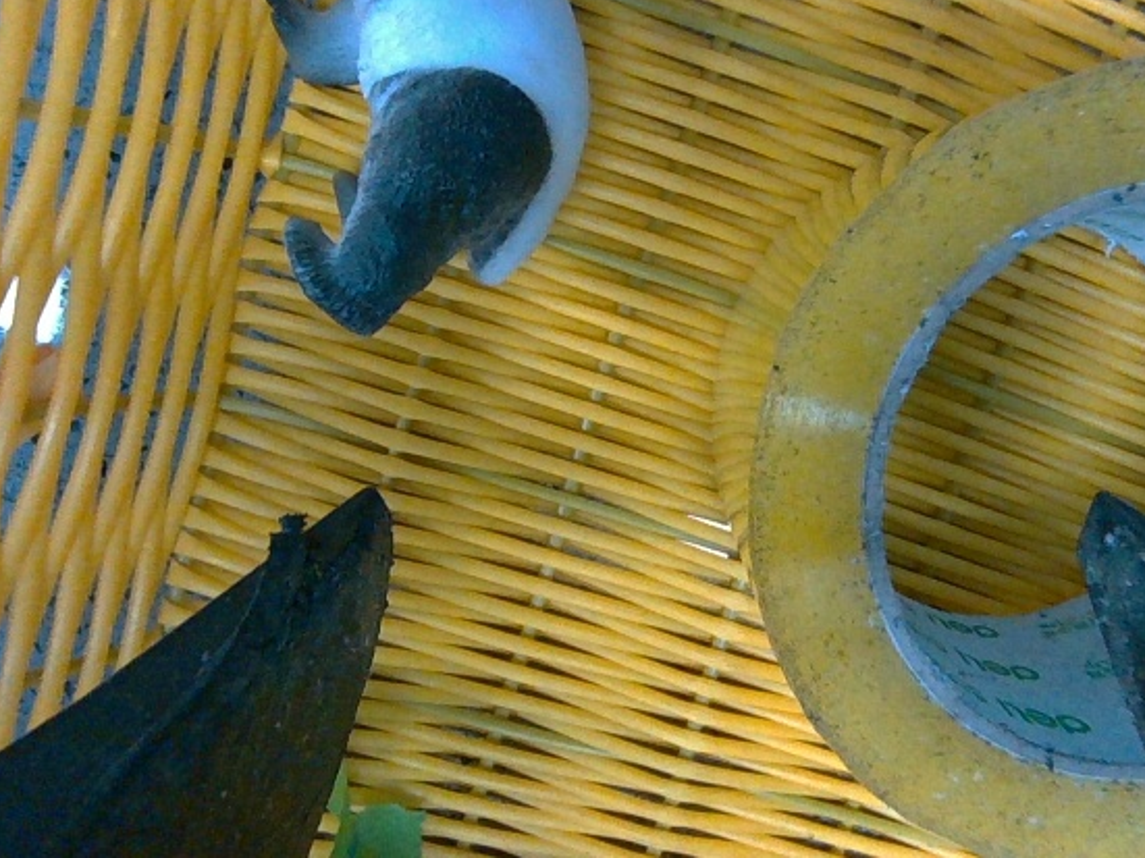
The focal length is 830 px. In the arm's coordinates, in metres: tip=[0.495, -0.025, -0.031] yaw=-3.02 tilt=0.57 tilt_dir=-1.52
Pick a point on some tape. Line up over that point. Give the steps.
Tape: pixel (811, 487)
Where the gripper would land: (735, 520)
Gap right in the picture ~ 0.010 m
Gap up in the picture ~ 0.005 m
Picture right, in the arm's axes = (cos(yaw), sin(yaw)) = (cos(-3.02), sin(-3.02)) = (-0.993, -0.121)
Picture up, in the arm's axes = (-sin(yaw), cos(yaw)) = (0.121, -0.993)
Move = gap right * picture right + gap up * picture up = 0.010 * (-0.993, -0.121) + 0.005 * (0.121, -0.993) = (-0.009, -0.006) m
New position = tip + move = (0.495, -0.025) + (-0.009, -0.006) = (0.486, -0.031) m
Length of the move = sqrt((-0.009)**2 + (-0.006)**2) = 0.011 m
Lined up to begin with (within 0.02 m)? 0.011 < 0.02, so yes
